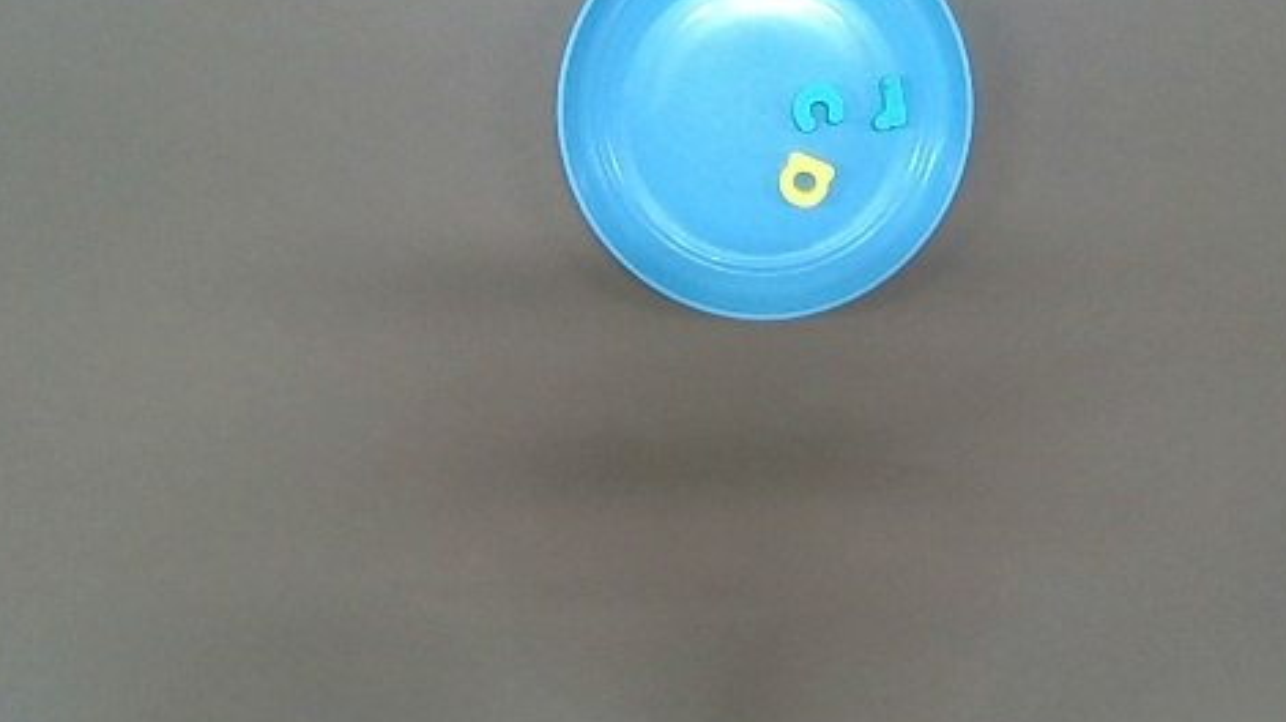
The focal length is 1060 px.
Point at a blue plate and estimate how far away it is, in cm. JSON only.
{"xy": [770, 75], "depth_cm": 51.6}
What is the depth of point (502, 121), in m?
0.53
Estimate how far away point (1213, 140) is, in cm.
52.9
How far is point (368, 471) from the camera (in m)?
0.59
